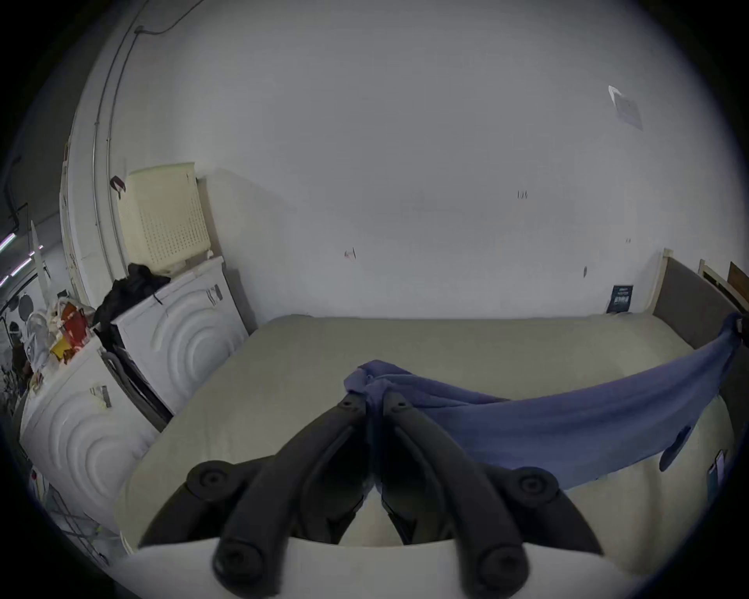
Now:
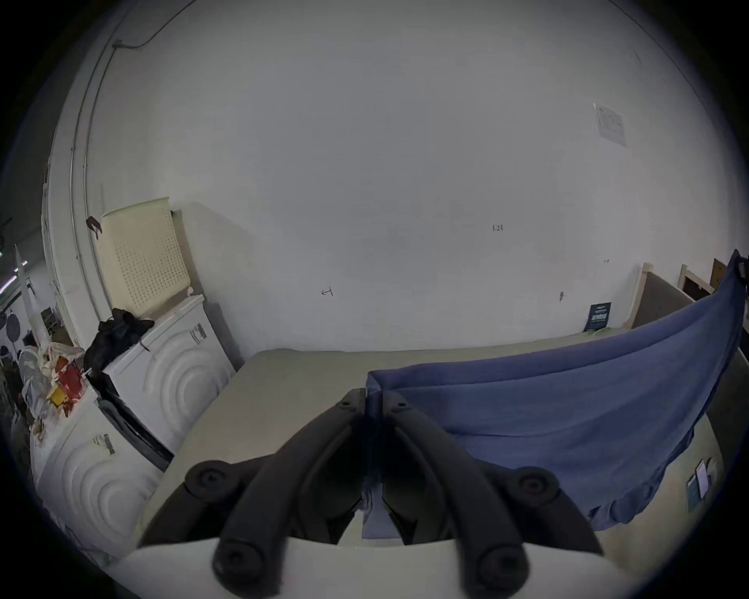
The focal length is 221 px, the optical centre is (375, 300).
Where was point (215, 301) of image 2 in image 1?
[234, 267]
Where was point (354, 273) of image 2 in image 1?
[378, 233]
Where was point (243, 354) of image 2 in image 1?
[258, 319]
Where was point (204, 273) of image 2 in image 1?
[225, 238]
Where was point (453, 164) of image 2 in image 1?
[477, 131]
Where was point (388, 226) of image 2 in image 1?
[414, 187]
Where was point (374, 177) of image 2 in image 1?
[401, 140]
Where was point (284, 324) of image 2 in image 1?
[303, 288]
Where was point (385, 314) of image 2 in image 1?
[408, 278]
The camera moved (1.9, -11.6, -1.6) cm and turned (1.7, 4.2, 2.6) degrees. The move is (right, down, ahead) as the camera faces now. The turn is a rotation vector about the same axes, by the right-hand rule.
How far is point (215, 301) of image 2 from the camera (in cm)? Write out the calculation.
Match in image 1: (234, 267)
Lens distortion: too large to triangulate
Estimated depth ≈ 94.3 cm
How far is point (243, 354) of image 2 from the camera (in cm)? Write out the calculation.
Match in image 1: (258, 319)
Lens distortion: too large to triangulate
Estimated depth ≈ 107.2 cm
